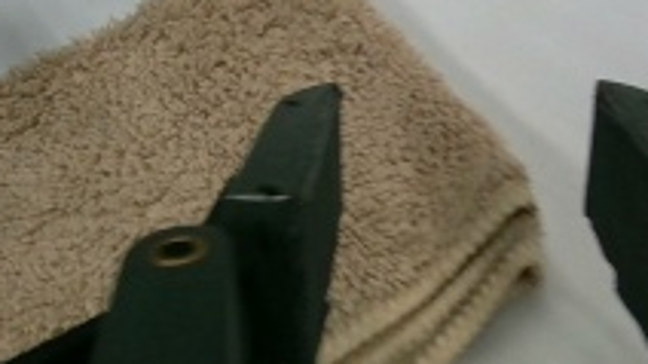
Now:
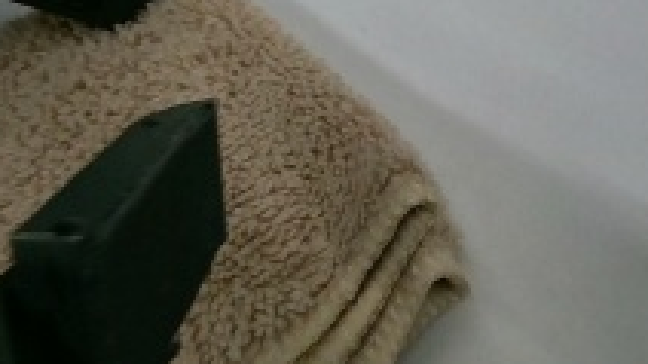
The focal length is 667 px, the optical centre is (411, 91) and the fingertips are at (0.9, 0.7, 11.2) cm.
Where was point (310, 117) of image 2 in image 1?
[430, 120]
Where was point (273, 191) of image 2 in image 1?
[389, 177]
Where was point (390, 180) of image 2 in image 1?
[502, 183]
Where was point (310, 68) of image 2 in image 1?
[432, 78]
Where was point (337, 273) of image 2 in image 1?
[440, 255]
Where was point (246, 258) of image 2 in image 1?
[362, 230]
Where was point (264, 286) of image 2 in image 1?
[376, 255]
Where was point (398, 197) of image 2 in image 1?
[508, 198]
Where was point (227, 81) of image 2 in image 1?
[351, 77]
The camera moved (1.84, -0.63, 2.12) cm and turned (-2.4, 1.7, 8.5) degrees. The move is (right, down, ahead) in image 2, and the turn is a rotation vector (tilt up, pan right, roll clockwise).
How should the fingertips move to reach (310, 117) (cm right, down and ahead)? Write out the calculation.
In image 1: (430, 120)
Lens distortion: small
With the camera's turn undone = (430, 120) rotated by (2.4, -1.7, -8.5) degrees = (412, 90)
Disparity in x = 412 - 310 = 102 px
Pixels from centre = 412 - 411 = 1 px
Depth = (focal length * move right - pixels from centre * move ahead) / disparity = (667 * 1.84 - 1 * 2.12) / 102 = (1227.28 - 2.12) / 102 = 1225.16 / 102 = 12.0 cm
Right of the camera = (x - centre x) * depth / focal length = (310 - 411) * 12.0 / 667 = -1.8 cm
Down from the camera = (y - centre y) * depth / focal length = (117 - 91) * 12.0 / 667 = 0.5 cm
Offset = (right, down, depth) - fingertips = (-1.8, 0.5, 12.0) - (0.9, 0.7, 11.2) = (-2.7, -0.2, 0.8) cm
Between the fingers? maybe
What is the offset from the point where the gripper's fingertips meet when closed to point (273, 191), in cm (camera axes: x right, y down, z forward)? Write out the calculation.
In image 1: (389, 177)
Lens distortion: small
With the camera's turn undone = (389, 177) rotated by (2.4, -1.7, -8.5) degrees = (380, 153)
Disparity in x = 380 - 273 = 107 px
Pixels from centre = 380 - 411 = -31 px
Depth = (focal length * move right - pixels from centre * move ahead) / disparity = (667 * 1.84 - (-31) * 2.12) / 107 = (1227.28 - (-65.72)) / 107 = 1293 / 107 = 12.1 cm
Right of the camera = (x - centre x) * depth / focal length = (273 - 411) * 12.1 / 667 = -2.5 cm
Down from the camera = (y - centre y) * depth / focal length = (191 - 91) * 12.1 / 667 = 1.8 cm
Offset = (right, down, depth) - fingertips = (-2.5, 1.8, 12.1) - (0.9, 0.7, 11.2) = (-3.4, 1.1, 0.9) cm
Between the fingers? maybe
